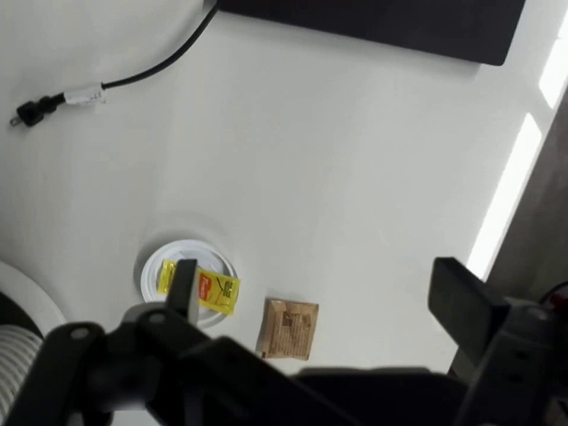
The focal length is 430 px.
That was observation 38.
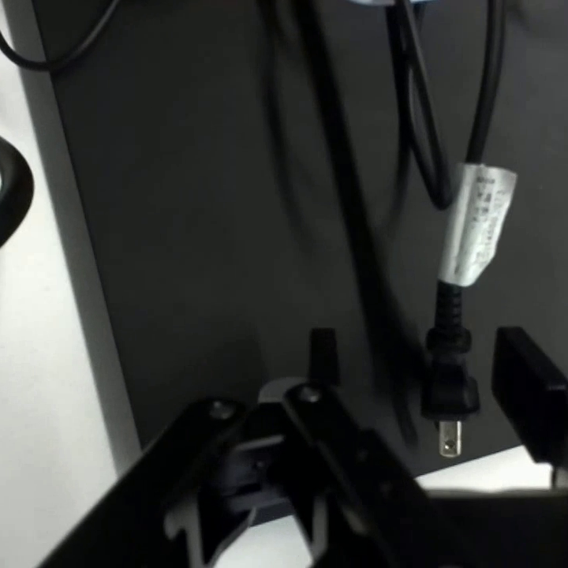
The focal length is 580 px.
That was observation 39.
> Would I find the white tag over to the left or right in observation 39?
right
